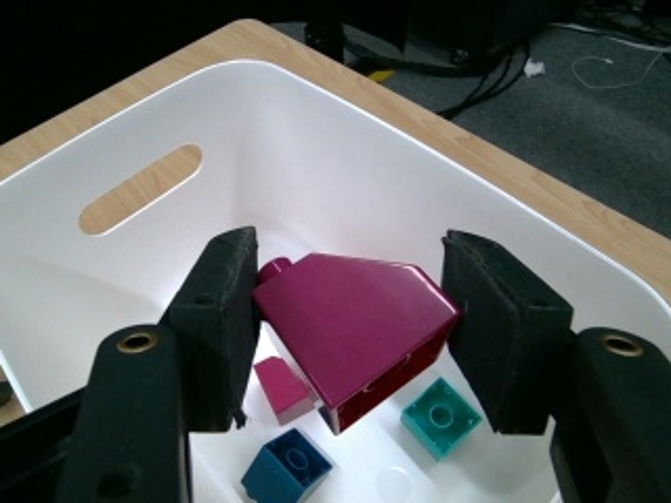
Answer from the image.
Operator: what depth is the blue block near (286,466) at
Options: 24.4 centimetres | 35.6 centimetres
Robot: 24.4 centimetres
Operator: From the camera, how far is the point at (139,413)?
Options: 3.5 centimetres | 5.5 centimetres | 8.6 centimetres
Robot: 5.5 centimetres
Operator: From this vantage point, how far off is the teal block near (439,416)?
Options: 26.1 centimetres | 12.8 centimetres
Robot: 26.1 centimetres
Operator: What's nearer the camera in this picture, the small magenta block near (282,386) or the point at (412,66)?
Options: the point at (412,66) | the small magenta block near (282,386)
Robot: the small magenta block near (282,386)
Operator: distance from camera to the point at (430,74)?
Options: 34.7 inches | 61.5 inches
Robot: 61.5 inches
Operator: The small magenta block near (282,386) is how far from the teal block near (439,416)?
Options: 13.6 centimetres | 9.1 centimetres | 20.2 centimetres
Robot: 9.1 centimetres
